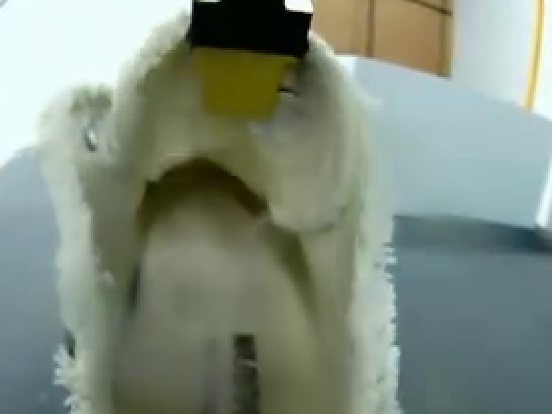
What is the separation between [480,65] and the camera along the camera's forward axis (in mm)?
1673

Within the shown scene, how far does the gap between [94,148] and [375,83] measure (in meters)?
0.307

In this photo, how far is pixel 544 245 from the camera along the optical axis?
0.419m

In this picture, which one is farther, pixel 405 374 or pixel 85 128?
pixel 405 374

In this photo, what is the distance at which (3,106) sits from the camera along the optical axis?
1296 mm

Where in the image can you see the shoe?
[229,303]

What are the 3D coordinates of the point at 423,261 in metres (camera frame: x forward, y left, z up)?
(0.306, -0.110, -0.036)

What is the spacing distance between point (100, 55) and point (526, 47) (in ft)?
5.751

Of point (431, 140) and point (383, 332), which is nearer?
point (383, 332)

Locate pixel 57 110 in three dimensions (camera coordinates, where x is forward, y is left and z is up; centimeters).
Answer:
(10.8, 6.0, 3.0)

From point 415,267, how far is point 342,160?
206 millimetres

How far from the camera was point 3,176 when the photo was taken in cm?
43.5

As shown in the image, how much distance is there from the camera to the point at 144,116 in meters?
0.114

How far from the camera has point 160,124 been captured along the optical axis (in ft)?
0.398

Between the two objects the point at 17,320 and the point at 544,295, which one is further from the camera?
the point at 544,295

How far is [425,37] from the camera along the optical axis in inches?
61.72

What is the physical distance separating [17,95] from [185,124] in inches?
59.82

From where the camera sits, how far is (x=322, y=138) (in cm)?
11.8
